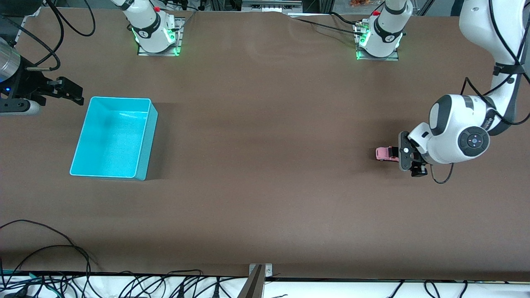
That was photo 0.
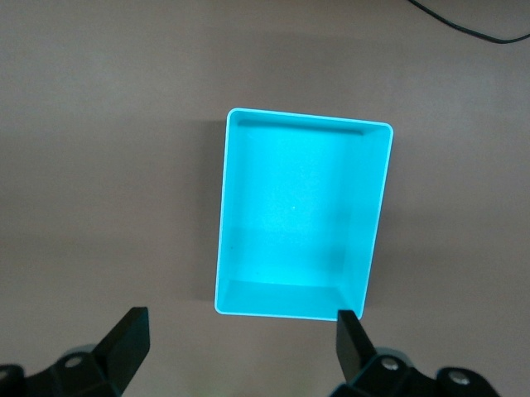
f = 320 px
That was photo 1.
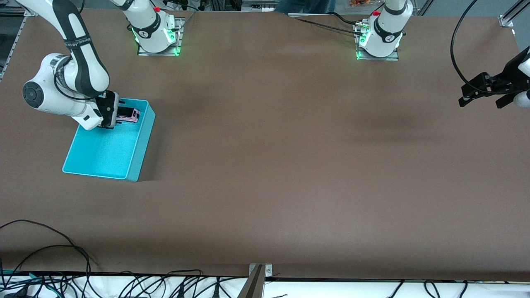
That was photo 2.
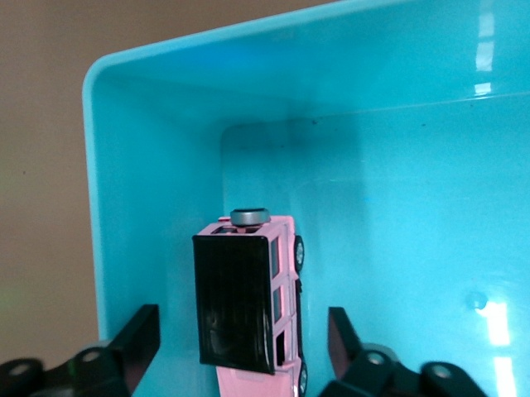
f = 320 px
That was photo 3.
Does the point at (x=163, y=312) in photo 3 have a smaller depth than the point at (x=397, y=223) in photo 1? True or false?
True.
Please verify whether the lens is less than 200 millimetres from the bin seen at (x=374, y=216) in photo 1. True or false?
False.
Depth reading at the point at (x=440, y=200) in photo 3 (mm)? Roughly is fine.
178 millimetres.
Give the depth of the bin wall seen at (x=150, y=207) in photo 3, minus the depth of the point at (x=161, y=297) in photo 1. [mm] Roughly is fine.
-449 millimetres.
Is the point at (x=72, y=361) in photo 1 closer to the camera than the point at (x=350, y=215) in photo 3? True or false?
True.
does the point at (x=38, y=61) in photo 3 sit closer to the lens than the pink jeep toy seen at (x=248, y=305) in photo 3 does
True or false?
False.
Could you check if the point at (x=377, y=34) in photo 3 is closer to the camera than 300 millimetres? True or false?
True.
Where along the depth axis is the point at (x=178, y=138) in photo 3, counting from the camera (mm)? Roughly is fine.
185 millimetres.
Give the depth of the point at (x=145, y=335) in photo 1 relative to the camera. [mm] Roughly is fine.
146 millimetres.
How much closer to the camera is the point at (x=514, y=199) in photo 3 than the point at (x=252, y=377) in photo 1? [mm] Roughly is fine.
486 millimetres.
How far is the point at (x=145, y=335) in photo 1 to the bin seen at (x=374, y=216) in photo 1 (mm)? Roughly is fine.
419 millimetres.
